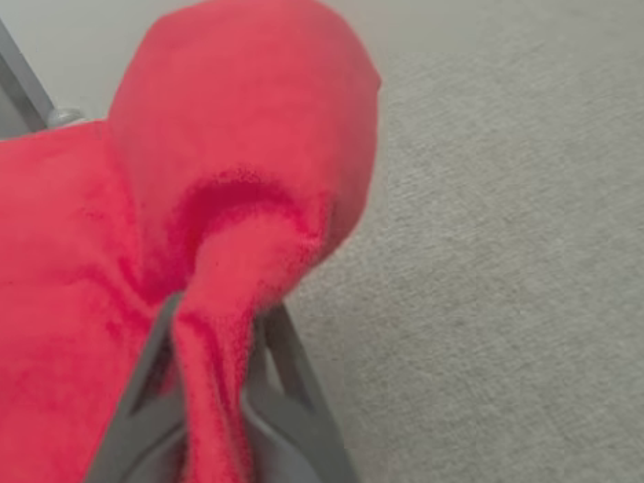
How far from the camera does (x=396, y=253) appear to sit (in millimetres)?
220

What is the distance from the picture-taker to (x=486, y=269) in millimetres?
208

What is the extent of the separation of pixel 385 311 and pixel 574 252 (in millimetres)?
54

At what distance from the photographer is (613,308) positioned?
189 mm

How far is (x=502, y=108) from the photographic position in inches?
10.30

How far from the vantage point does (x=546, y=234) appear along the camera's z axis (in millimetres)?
212

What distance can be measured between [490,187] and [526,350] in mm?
64

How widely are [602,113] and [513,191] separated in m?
0.047

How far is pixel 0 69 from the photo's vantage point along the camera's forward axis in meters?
0.627

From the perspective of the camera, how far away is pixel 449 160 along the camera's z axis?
0.247m

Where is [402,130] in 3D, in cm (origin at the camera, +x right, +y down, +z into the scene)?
(3.0, -4.2, 26.6)

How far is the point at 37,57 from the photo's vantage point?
0.629 metres

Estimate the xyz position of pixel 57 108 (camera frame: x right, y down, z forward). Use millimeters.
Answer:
(-267, -134, 666)

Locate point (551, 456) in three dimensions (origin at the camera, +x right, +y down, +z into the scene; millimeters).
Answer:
(50, 48, 166)

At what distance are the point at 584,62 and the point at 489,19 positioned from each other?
0.188ft

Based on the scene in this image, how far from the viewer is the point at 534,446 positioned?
0.168m
